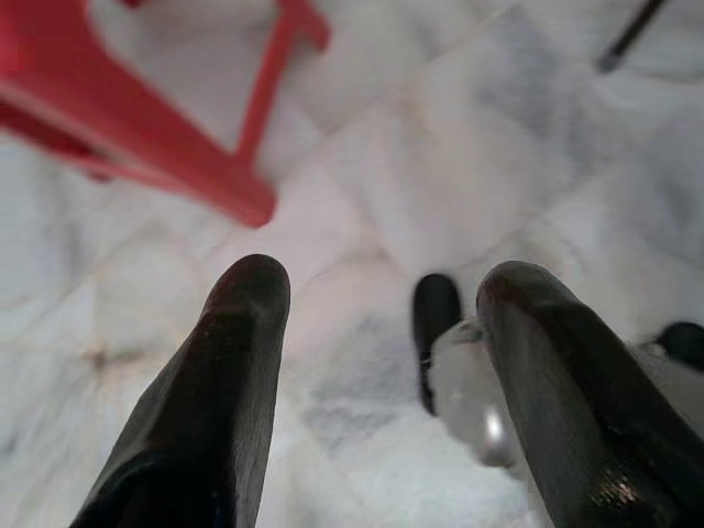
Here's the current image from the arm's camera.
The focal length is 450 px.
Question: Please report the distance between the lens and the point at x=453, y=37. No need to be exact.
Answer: Around 66 centimeters.

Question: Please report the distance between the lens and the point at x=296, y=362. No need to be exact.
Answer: Around 67 centimeters.

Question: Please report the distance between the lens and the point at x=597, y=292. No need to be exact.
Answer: Around 62 centimeters.

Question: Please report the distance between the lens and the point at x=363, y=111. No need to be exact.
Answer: Around 68 centimeters.

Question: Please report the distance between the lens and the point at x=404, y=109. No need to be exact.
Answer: Around 67 centimeters.

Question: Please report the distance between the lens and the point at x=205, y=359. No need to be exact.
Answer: Around 6 centimeters.

